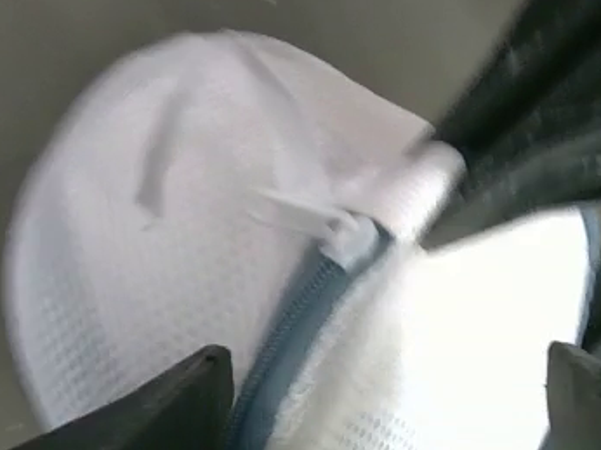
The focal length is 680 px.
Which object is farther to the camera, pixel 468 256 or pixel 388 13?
pixel 388 13

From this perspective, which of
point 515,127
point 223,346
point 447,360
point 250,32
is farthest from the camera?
point 250,32

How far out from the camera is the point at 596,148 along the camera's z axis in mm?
122

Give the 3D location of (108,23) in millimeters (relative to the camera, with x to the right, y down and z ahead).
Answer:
(-68, -72, 260)

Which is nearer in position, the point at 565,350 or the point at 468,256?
the point at 565,350

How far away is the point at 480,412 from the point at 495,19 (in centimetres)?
22.2

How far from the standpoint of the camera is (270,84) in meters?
0.19

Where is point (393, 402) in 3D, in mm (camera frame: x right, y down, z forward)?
(23, 43, 163)

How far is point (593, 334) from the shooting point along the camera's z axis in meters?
0.36

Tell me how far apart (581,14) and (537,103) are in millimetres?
17

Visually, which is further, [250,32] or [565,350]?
[250,32]

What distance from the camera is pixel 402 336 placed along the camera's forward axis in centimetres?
16.0

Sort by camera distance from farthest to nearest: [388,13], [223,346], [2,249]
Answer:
[388,13] → [2,249] → [223,346]

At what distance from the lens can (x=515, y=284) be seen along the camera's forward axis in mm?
184

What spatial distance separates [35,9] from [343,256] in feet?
0.59

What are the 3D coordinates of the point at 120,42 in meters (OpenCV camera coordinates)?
(-0.065, -0.066, 0.262)

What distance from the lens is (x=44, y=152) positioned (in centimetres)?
24.9

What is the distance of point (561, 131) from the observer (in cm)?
11.6

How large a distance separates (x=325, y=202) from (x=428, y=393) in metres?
0.07

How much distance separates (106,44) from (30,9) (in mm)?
26

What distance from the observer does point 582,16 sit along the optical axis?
0.11 metres

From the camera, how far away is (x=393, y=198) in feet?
0.42

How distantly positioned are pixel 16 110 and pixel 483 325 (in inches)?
6.81
